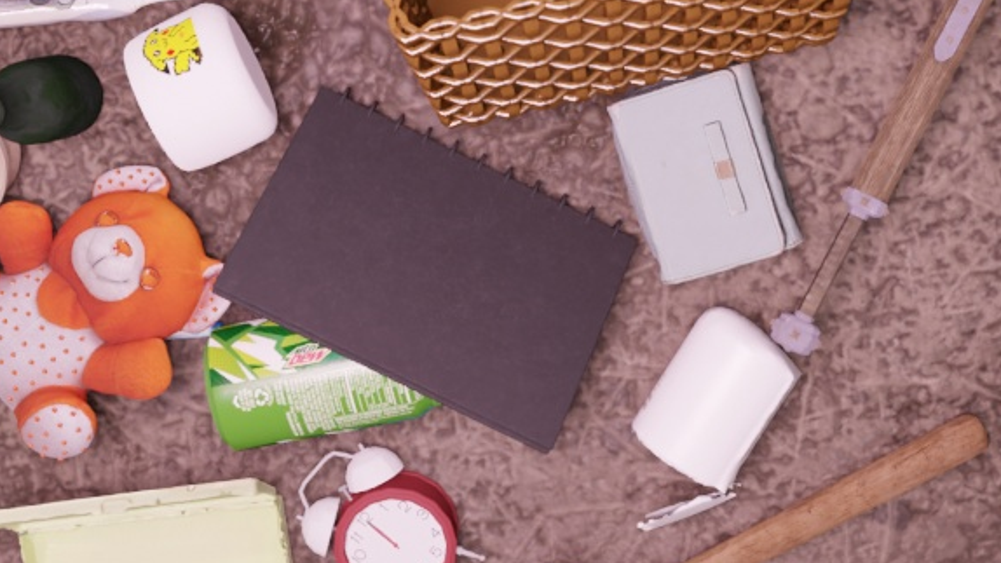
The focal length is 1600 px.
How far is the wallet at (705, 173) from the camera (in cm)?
103.2
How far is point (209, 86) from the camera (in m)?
0.989
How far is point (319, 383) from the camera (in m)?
1.006
